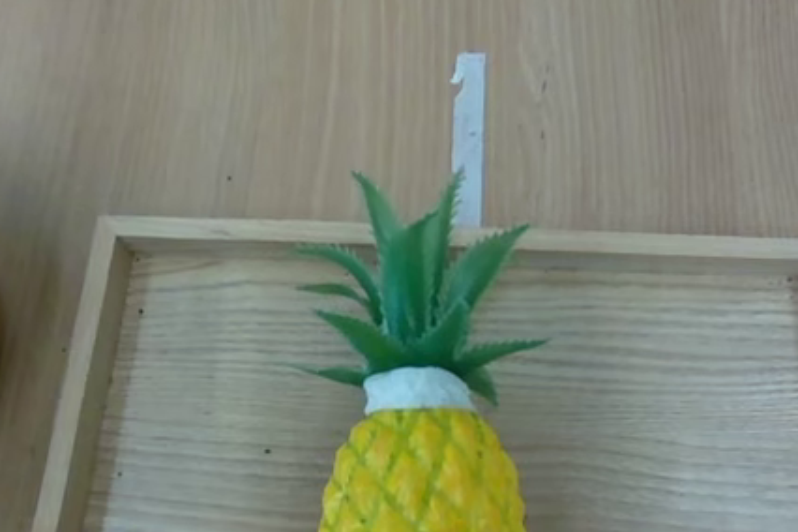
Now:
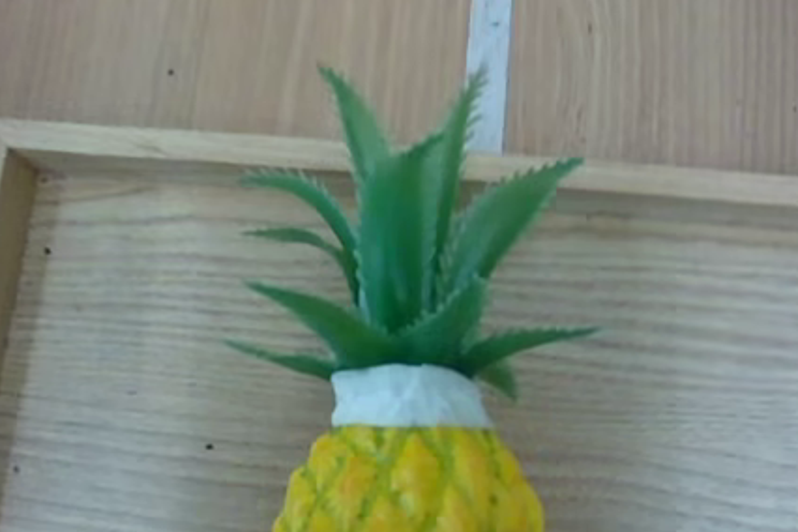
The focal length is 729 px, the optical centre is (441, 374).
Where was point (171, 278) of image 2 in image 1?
[235, 327]
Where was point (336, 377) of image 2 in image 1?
[367, 381]
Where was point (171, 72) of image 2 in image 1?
[229, 178]
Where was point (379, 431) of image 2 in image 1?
[399, 412]
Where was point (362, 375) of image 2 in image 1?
[386, 376]
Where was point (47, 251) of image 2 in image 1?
[141, 311]
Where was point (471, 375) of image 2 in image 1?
[461, 376]
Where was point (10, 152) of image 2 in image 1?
[117, 239]
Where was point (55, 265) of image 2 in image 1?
[147, 321]
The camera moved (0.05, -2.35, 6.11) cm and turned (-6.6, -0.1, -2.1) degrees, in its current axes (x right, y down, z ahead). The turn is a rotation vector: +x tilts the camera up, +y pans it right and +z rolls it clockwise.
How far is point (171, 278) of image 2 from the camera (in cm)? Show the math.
In image 1: (235, 327)
Lens distortion: small
With the camera's turn undone = (235, 327) rotated by (6.6, 0.1, 2.1) degrees = (237, 234)
Disparity in x = 237 − 171 = 66 px
Pixels from centre = 237 − 441 = -204 px
Depth = (focal length × move right − pixels from centre × move ahead) ÷ disparity = (729 × 0.05 − (-204) × 6.11) ÷ 66 = (36.45 − (-1246.44)) ÷ 66 = 1282.89 ÷ 66 = 19.4 cm
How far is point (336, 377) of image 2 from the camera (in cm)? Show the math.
In image 1: (367, 381)
Lens distortion: small
With the camera's turn undone = (367, 381) rotated by (6.6, 0.1, 2.1) degrees = (369, 294)
Disparity in y = 294 − 377 = -83 px
Pixels from centre = 294 − 374 = -80 px
Depth = (focal length × move down − pixels from centre × move ahead) ÷ disparity = (729 × (-2.35) − (-80) × 6.11) ÷ (-83) = (-1713.15 − (-488.8)) ÷ (-83) = -1224.35 ÷ (-83) = 14.8 cm
